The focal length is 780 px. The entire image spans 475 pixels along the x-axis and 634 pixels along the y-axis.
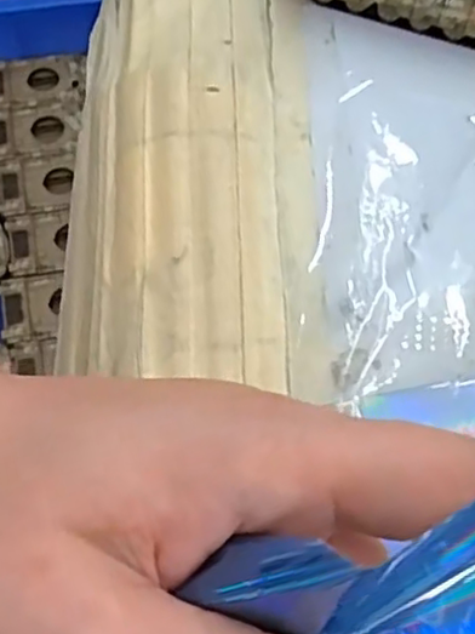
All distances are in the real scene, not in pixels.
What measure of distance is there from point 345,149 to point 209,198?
4.7cm

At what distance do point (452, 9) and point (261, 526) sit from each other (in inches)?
7.89

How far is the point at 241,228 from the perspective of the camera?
0.760 feet

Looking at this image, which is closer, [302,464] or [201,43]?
[302,464]

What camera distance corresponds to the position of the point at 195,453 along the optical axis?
0.12 meters

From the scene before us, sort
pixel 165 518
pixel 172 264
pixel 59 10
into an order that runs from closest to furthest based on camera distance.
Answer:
pixel 165 518, pixel 172 264, pixel 59 10

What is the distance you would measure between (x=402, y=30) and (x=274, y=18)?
4.4cm

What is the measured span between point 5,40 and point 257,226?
1.532 feet

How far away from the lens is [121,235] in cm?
23.3

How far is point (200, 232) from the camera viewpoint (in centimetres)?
23.0

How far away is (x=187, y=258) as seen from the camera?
22.6 centimetres

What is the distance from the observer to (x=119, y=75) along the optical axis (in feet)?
0.88

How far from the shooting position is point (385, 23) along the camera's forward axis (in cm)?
28.2

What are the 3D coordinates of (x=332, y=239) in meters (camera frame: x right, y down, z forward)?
(0.027, -0.022, 0.228)

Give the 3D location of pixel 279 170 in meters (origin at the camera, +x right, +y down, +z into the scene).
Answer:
(0.012, -0.045, 0.248)

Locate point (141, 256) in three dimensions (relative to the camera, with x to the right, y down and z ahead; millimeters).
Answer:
(-29, -17, 228)

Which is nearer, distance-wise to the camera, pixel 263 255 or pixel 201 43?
pixel 263 255

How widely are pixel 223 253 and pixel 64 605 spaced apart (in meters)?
0.13

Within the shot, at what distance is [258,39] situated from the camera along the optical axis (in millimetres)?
275

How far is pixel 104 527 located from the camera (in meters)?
0.12

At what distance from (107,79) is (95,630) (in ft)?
0.67

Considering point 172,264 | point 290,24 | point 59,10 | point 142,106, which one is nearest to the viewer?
point 172,264

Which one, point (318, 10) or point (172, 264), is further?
point (318, 10)
